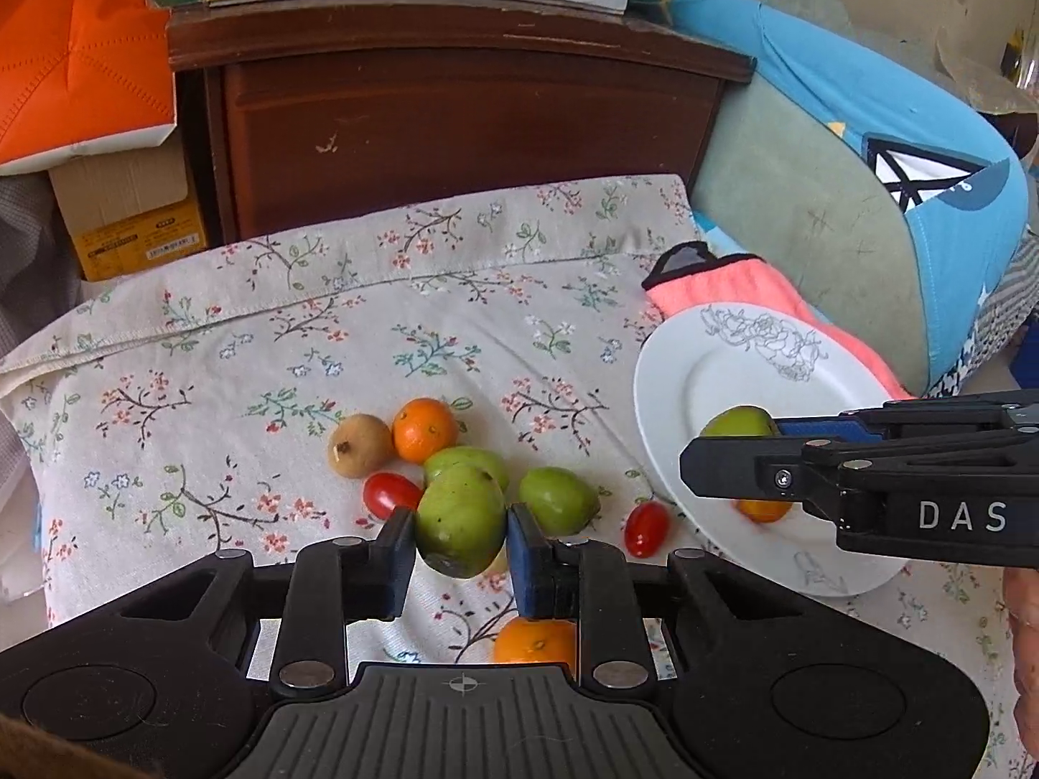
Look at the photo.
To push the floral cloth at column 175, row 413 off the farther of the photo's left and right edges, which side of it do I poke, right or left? left
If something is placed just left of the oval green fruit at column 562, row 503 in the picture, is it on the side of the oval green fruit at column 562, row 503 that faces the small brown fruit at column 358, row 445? yes
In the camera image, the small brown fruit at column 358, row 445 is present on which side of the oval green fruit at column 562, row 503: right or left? left
